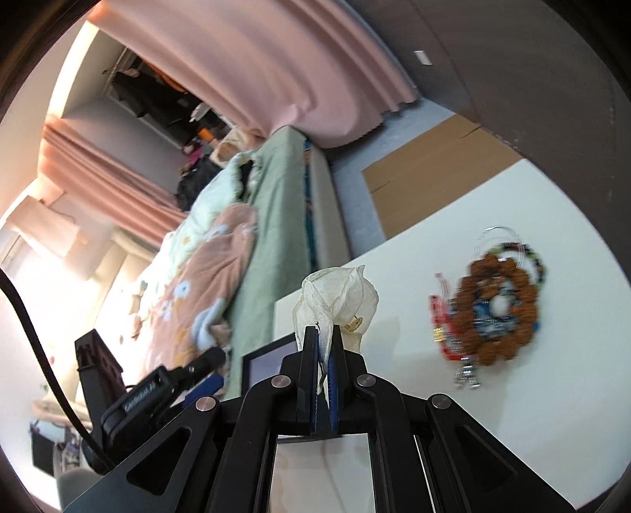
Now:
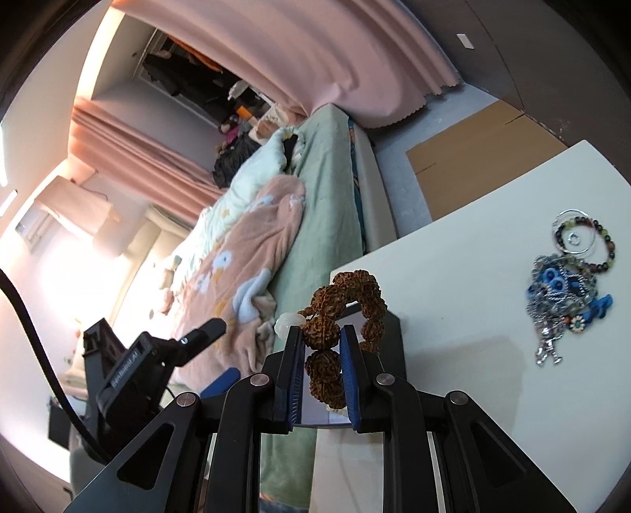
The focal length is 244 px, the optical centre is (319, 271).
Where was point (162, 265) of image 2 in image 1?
[129, 290]
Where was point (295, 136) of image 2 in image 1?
[251, 162]
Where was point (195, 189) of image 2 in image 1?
[159, 212]
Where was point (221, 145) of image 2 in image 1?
[183, 167]
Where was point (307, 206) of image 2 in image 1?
[259, 235]
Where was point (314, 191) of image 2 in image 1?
[265, 220]
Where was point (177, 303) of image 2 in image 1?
[145, 328]
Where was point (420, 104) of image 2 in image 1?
[377, 122]
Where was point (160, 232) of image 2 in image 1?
[127, 256]
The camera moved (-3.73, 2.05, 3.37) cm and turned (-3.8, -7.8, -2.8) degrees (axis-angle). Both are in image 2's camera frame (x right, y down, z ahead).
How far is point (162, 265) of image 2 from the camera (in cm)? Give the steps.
In image 1: (129, 290)
Lens distortion: too large to triangulate
Estimated depth ~ 136.2 cm
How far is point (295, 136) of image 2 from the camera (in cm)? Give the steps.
In image 1: (251, 162)
Lens distortion: too large to triangulate
Estimated depth ~ 86.7 cm
